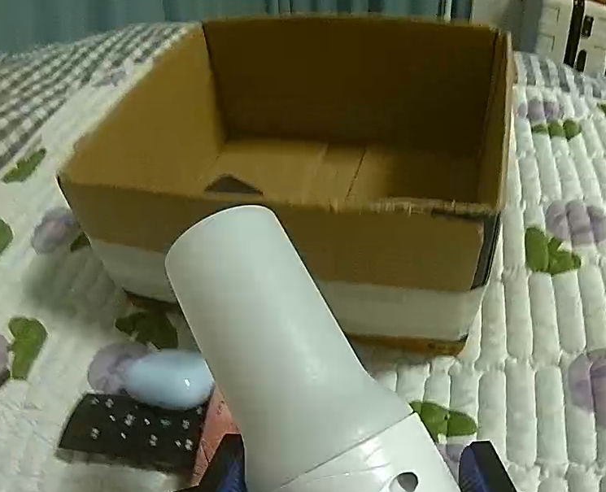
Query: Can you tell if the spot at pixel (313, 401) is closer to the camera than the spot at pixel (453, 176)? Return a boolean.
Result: True
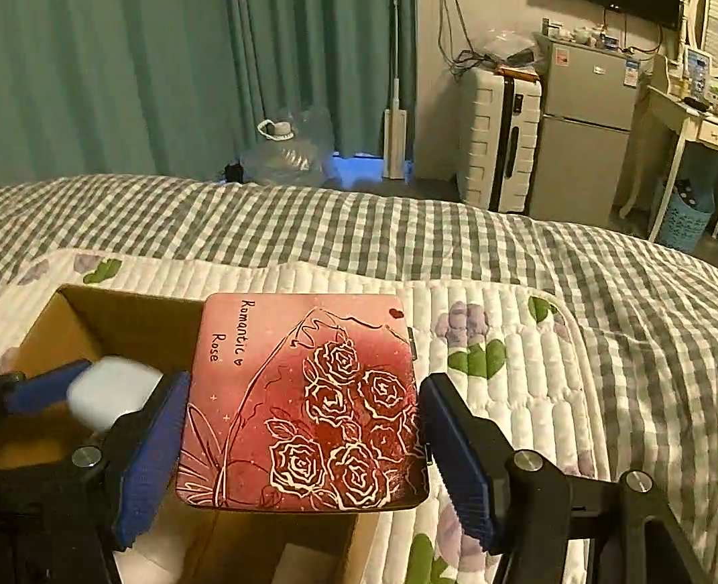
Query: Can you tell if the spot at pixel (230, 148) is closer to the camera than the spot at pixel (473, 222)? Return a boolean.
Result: False
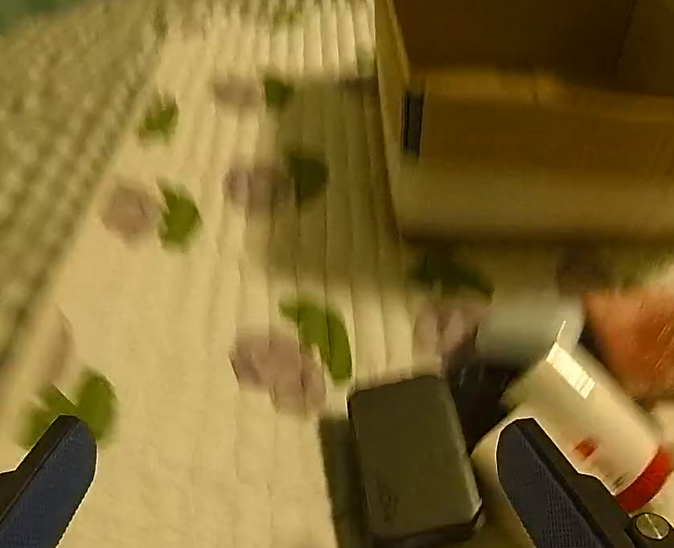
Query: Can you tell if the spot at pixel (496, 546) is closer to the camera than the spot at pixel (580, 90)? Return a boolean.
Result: True
